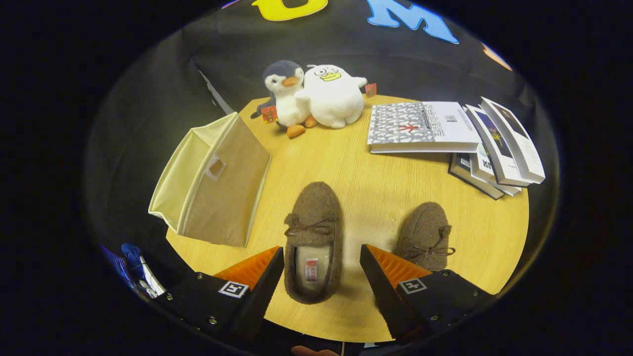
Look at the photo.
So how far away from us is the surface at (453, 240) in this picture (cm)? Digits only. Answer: 20.2
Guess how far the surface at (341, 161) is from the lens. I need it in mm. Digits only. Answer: 342
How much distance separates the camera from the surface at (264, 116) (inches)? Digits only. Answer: 14.0
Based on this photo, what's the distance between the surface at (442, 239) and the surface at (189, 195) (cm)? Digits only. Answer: 35.4
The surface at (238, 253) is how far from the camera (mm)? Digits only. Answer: 290
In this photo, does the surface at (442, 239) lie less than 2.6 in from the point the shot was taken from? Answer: No
